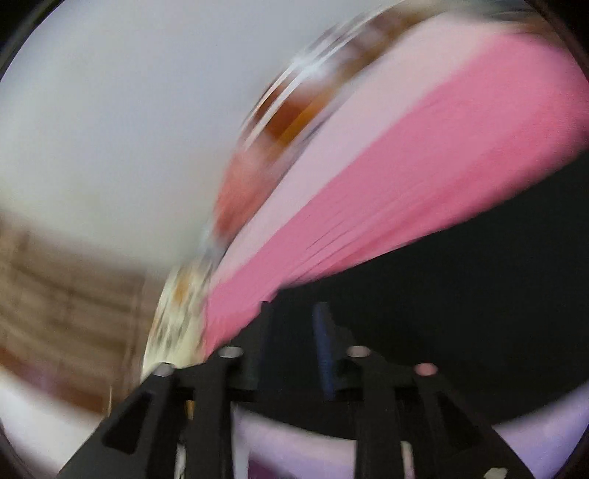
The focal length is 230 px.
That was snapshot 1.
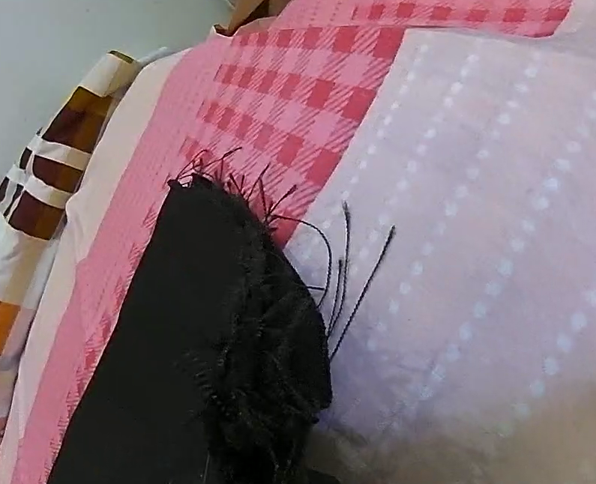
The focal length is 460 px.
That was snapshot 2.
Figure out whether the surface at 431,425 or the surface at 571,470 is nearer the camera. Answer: surface at 571,470
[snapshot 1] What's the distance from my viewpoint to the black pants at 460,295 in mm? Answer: 135
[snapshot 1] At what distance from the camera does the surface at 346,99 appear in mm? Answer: 360
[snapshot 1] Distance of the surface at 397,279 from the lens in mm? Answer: 190
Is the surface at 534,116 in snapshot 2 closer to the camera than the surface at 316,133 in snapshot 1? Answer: yes
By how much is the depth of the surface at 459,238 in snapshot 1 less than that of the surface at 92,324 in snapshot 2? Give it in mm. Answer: 157
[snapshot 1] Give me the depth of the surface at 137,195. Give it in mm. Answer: 736
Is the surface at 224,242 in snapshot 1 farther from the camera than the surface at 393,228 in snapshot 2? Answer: yes
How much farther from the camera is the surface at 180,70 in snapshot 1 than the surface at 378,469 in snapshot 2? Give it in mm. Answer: 303
